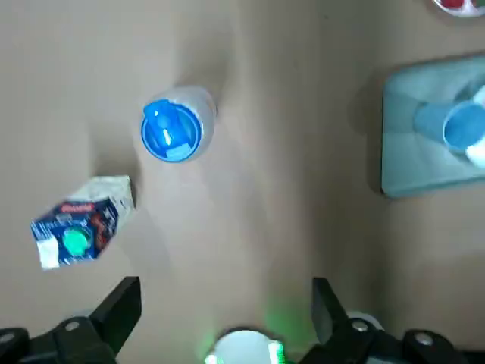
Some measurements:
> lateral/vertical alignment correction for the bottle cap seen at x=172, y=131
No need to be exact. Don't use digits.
left: seven centimetres; up: nine centimetres
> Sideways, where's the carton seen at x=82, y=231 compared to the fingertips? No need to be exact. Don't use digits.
left: twenty-two centimetres
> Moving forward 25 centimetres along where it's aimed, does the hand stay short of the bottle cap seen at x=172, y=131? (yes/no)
no
